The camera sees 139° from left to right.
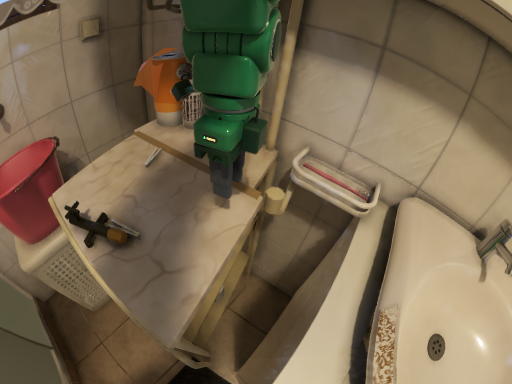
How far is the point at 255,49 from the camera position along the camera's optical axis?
15.6cm

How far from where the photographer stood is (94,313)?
2.472 feet

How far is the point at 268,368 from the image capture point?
282mm

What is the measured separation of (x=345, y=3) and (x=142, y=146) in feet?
1.962

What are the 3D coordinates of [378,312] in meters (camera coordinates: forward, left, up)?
(0.221, -0.166, -0.163)

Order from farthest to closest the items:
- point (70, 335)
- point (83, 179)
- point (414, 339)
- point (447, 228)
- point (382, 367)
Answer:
point (70, 335), point (83, 179), point (447, 228), point (414, 339), point (382, 367)

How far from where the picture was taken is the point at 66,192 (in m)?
0.357

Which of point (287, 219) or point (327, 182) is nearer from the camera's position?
point (327, 182)

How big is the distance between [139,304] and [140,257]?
8.0cm

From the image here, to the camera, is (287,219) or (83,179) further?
(287,219)

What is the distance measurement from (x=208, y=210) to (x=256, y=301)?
2.642 feet

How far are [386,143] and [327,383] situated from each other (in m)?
0.460

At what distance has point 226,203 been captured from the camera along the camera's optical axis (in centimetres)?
40.7

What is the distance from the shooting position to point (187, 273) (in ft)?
0.962

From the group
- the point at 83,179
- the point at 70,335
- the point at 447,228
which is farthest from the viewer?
the point at 70,335

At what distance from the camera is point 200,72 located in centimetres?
18.1

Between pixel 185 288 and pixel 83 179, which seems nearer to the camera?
pixel 185 288

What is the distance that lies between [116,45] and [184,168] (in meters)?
0.674

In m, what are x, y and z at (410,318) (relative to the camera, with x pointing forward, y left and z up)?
(0.277, -0.295, -0.242)

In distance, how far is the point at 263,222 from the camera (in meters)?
0.808

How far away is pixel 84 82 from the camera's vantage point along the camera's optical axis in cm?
55.2

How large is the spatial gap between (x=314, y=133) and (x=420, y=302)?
1.491 ft

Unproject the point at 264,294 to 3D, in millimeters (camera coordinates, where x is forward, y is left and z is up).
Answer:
(1022, -45, -538)
